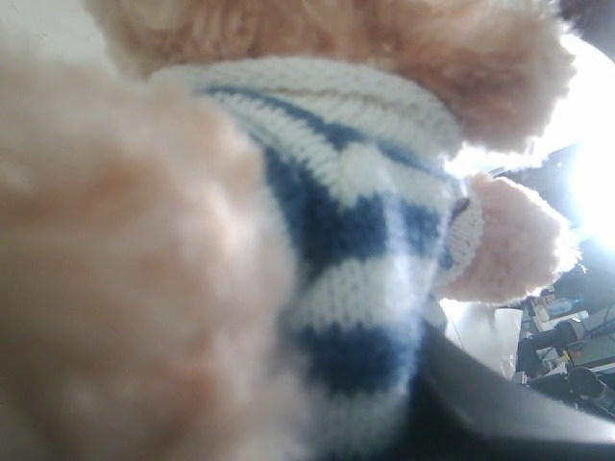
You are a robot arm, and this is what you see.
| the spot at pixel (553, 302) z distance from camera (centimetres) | 303 |
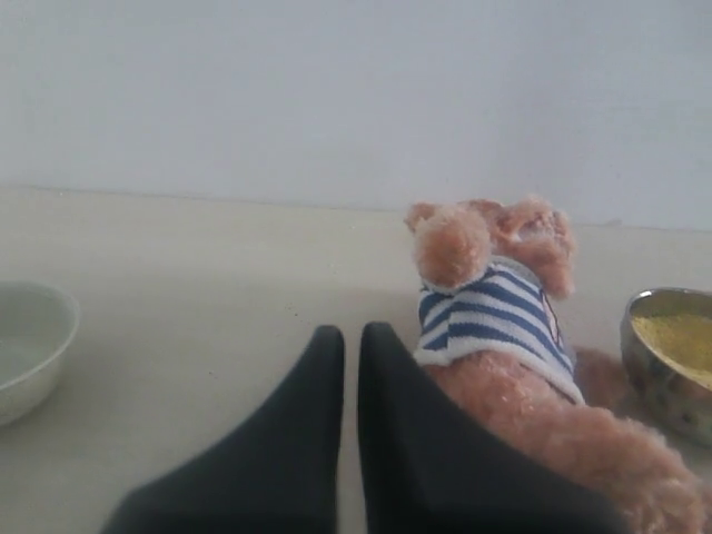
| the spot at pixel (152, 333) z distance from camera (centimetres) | 46 |
